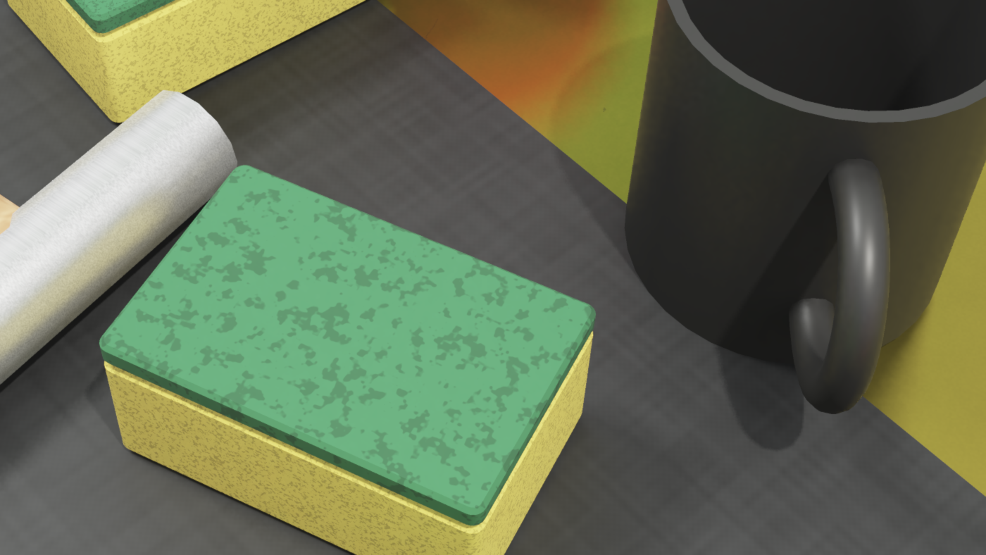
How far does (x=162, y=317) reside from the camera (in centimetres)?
35.0

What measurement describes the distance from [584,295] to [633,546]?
67 millimetres

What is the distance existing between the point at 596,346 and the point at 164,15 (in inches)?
5.14

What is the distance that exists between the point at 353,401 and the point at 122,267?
3.20 inches

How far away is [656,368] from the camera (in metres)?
0.40

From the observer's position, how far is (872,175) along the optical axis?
339 millimetres

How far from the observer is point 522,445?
336 mm

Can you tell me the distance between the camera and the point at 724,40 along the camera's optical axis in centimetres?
41.3

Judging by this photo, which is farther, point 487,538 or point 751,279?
point 751,279

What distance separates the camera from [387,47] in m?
0.46

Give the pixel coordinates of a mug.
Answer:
(796, 164)

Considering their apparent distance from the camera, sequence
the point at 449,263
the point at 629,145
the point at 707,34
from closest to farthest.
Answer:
the point at 449,263
the point at 707,34
the point at 629,145

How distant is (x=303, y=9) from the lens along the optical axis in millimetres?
449

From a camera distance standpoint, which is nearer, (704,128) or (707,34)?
(704,128)

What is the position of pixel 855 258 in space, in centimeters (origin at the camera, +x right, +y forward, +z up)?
(6.9, 32.9, 0.4)

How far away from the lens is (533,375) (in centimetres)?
34.5

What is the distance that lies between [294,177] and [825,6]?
0.439 ft

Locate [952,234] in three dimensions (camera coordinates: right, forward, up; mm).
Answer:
(102, 385, 9)
